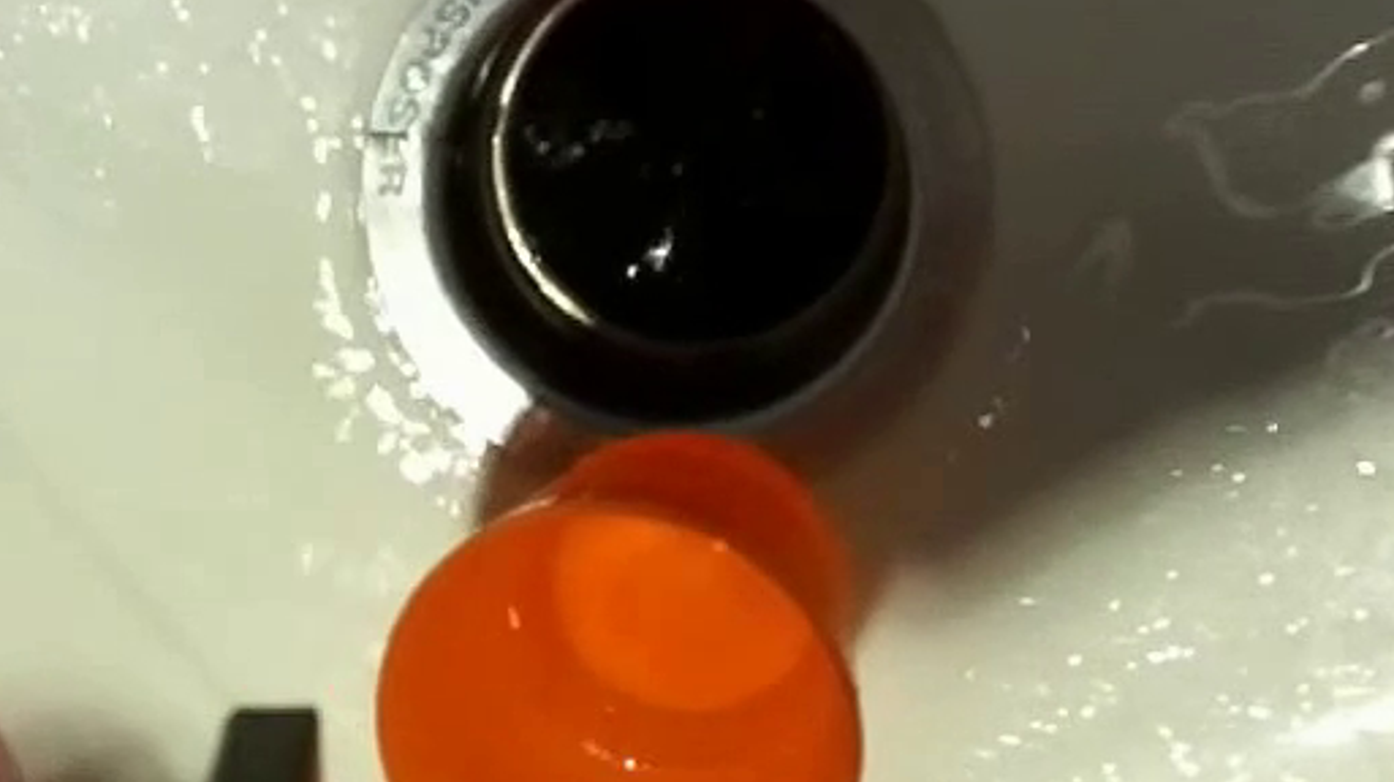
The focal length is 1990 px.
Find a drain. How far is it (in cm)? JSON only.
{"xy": [675, 145], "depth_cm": 36.1}
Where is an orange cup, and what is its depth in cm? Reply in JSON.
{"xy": [615, 674], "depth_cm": 35.1}
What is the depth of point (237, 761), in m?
0.144
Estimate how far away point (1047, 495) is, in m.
0.363
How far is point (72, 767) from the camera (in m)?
0.434
